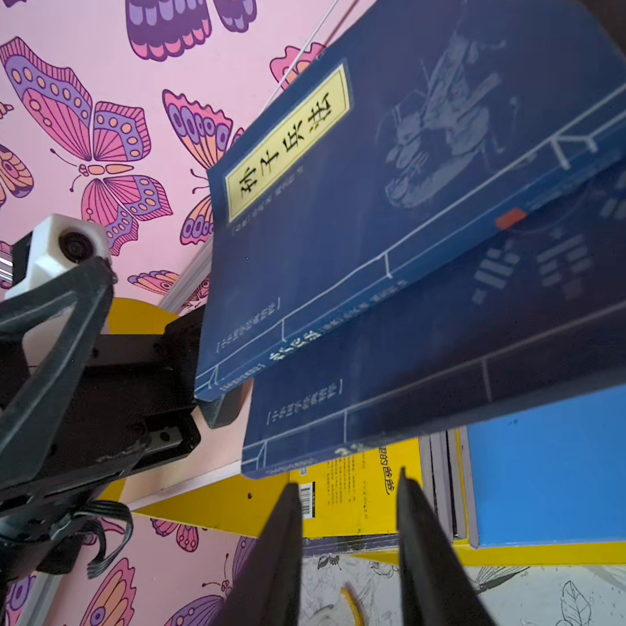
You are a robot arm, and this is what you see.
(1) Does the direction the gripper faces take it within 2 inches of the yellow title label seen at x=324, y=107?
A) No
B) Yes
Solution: A)
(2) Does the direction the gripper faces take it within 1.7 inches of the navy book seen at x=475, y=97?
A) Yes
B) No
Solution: B)
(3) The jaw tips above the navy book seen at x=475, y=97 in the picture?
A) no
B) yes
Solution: A)
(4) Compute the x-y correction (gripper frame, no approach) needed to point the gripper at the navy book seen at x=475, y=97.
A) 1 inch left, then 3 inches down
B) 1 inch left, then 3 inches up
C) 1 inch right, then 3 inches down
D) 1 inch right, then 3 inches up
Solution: D)
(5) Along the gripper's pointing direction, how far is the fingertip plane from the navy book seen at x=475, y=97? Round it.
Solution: 2 inches
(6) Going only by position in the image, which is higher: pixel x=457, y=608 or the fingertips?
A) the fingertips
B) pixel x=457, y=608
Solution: A)
